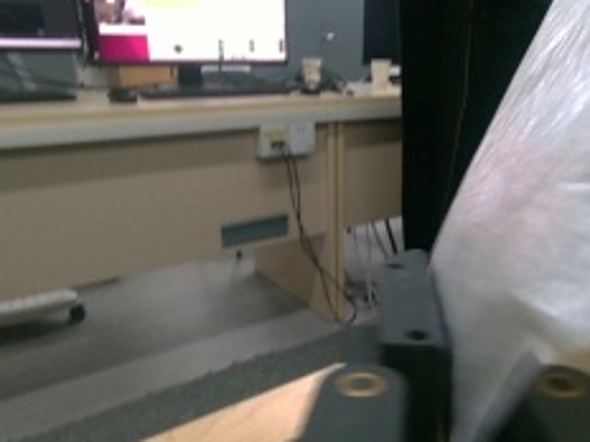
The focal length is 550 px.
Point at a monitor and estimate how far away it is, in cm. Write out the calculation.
Position in the image: (174, 13)
Edges: (85, 16), (283, 16)
Size in pixels = 283 − 85 = 198 px
True size ≈ 56.8 cm
Distance = focal length × true size / size in pixels = 550 × 56.8 / 198 = 157.8 cm
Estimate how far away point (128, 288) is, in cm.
201.0
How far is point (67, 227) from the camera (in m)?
1.264
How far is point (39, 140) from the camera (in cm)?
115.9
